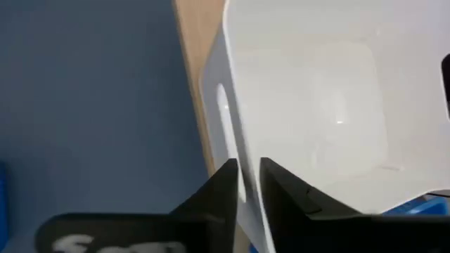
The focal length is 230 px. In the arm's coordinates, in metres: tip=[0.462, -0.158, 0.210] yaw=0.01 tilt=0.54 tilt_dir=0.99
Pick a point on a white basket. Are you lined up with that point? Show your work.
White basket: at (324, 65)
Going straight down, the gripper lands at: (214, 159)
Error right in the image ≈ 0.093 m
Error up in the image ≈ 0.078 m
Image right, in the arm's axes = (cos(yaw), sin(yaw)) = (cos(0.01), sin(0.01)) = (1.000, 0.010)
Image up, in the arm's axes = (-sin(yaw), cos(yaw)) = (-0.010, 1.000)
Move = error right * image right + error up * image up = 0.093 * (1.000, 0.010) + 0.078 * (-0.010, 1.000) = (0.092, 0.079) m
Target = tip + move = (0.462, -0.158) + (0.092, 0.079) = (0.554, -0.079) m
Distance to move = sqrt(0.092^2 + 0.079^2) = 0.121 m
Lined up (within 0.02 m)? 0.121 >= 0.02, so no
